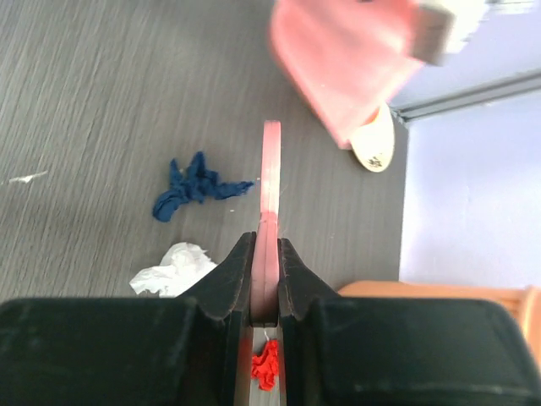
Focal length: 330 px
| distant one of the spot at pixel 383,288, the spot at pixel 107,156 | the spot at pixel 383,288 |
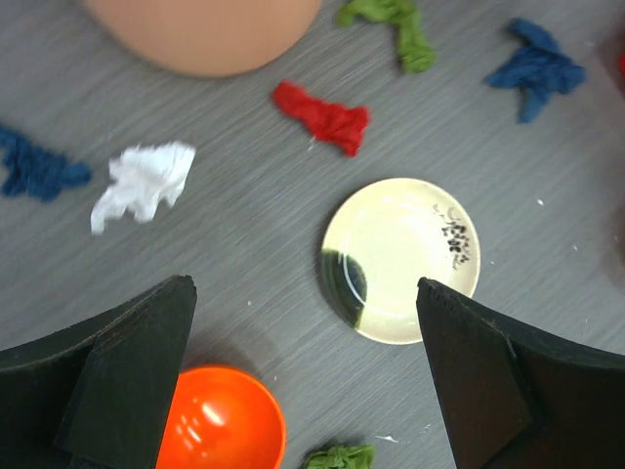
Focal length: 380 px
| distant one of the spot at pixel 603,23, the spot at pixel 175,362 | the spot at pixel 603,23 |
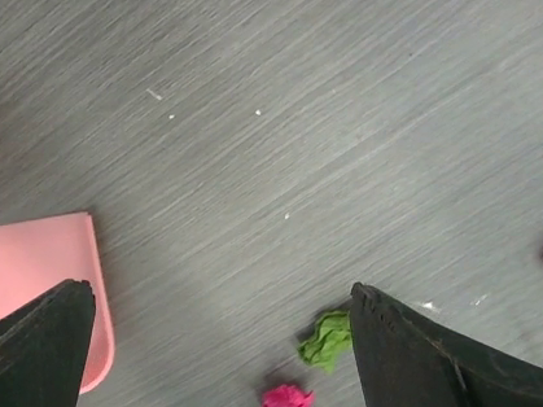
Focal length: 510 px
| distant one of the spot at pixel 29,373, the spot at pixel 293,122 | the spot at pixel 293,122 |
